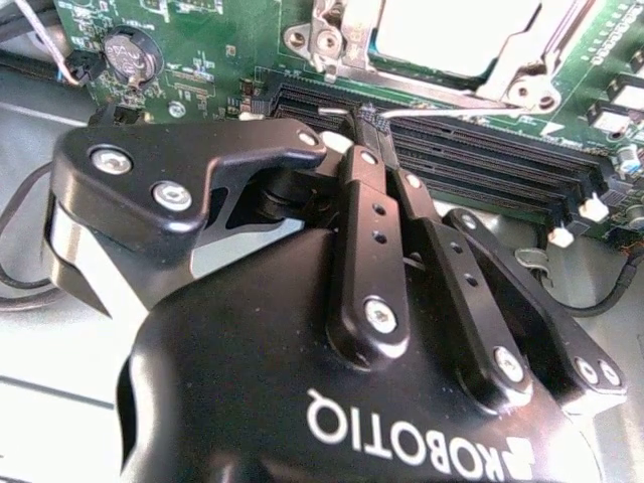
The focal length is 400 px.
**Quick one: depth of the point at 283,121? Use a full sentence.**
Along the camera's viewing axis, the point at 283,121 is 0.123 meters out.

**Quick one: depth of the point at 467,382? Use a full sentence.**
Along the camera's viewing axis, the point at 467,382 is 0.079 meters out.

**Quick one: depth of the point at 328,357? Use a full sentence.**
Along the camera's viewing axis, the point at 328,357 is 0.072 meters out.

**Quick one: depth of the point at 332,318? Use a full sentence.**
Along the camera's viewing axis, the point at 332,318 is 0.076 meters out.

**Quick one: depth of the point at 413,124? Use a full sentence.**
Along the camera's viewing axis, the point at 413,124 is 0.178 meters out.

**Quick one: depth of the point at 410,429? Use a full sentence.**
Along the camera's viewing axis, the point at 410,429 is 0.069 meters out.

